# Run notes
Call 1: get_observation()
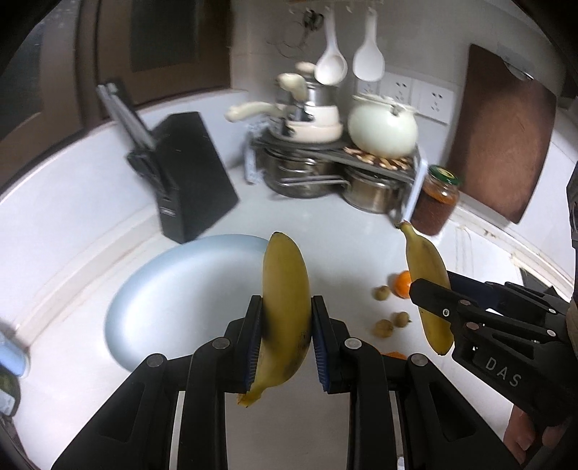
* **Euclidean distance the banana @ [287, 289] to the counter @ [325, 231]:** 34.1 centimeters
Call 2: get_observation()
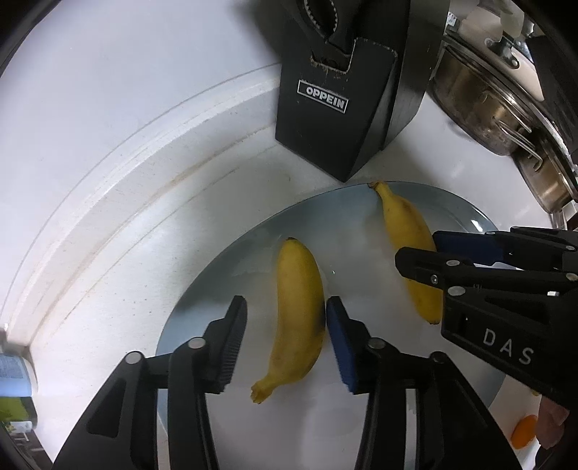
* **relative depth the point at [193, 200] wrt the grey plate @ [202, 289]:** 5.2 centimeters
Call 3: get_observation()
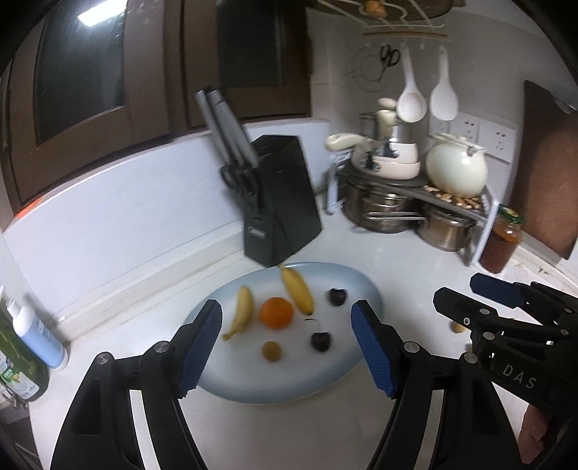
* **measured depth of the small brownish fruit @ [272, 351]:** 25.6 centimeters
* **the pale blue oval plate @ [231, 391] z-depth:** 21.8 centimeters
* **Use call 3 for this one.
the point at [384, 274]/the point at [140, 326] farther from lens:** The point at [384, 274]
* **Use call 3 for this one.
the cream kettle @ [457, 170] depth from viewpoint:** 34.2 centimeters
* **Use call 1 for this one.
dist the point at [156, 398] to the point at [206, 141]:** 37.9 centimeters
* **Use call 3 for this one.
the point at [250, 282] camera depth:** 36.8 centimeters
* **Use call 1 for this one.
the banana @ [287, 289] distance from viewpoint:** 11.0 centimeters
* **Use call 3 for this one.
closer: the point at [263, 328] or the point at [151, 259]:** The point at [263, 328]
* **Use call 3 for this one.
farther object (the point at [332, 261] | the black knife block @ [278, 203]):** The point at [332, 261]
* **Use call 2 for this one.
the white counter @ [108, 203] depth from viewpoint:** 14.3 centimeters
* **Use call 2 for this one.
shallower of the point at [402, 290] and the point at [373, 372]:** The point at [373, 372]
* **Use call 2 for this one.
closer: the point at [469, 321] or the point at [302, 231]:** The point at [469, 321]
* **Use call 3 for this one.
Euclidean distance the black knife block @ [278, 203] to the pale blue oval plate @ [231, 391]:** 28.6 centimeters
